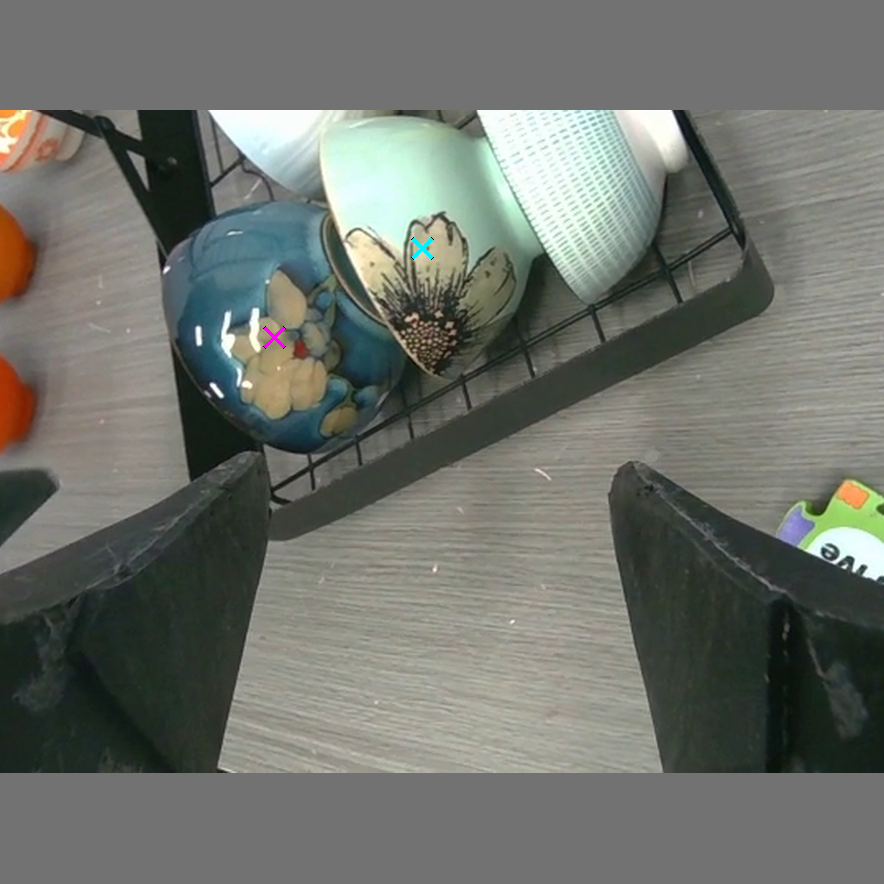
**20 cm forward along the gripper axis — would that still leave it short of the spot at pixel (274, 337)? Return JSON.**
{"answer": false}

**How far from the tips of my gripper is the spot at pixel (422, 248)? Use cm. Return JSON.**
{"answer_cm": 12.8}

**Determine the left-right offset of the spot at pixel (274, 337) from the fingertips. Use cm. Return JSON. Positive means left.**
{"left_cm": 6.8}

